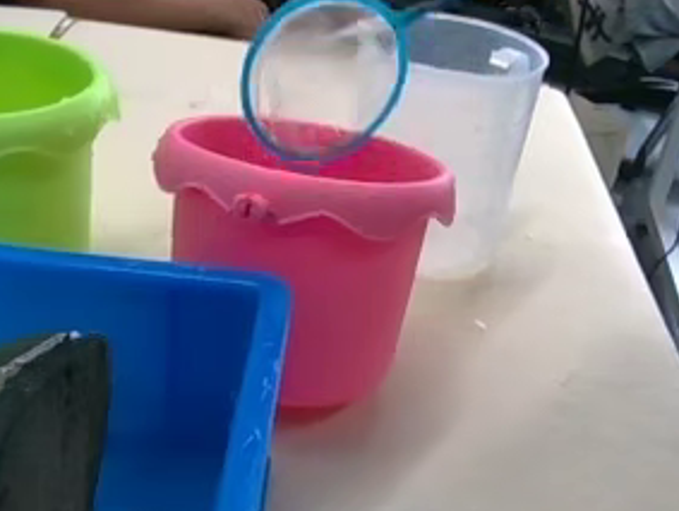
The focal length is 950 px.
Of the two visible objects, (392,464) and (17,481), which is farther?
(392,464)

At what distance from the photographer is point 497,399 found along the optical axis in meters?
0.389

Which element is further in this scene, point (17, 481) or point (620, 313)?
point (620, 313)

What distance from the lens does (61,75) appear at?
413mm

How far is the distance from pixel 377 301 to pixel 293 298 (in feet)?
0.110

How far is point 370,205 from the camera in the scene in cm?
32.1

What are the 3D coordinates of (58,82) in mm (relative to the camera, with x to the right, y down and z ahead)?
(-119, -73, 414)

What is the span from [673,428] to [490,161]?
0.480 feet

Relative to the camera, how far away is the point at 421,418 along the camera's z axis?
371 mm

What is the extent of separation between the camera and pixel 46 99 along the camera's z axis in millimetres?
420

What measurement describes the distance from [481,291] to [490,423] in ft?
0.347

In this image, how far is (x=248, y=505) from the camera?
223mm

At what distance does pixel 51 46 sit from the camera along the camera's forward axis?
41.4 cm

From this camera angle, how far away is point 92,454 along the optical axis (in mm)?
94

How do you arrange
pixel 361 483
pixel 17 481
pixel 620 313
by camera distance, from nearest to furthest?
pixel 17 481
pixel 361 483
pixel 620 313

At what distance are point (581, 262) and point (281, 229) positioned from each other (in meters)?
0.233

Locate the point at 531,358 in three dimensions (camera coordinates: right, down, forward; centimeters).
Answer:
(8.6, 4.7, 41.9)

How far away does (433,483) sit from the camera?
0.339 m

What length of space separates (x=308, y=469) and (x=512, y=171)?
0.197 meters

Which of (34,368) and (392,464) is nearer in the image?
(34,368)

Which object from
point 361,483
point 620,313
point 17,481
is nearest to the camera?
point 17,481

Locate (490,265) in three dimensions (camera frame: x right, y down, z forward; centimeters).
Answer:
(7.8, 0.5, 49.1)
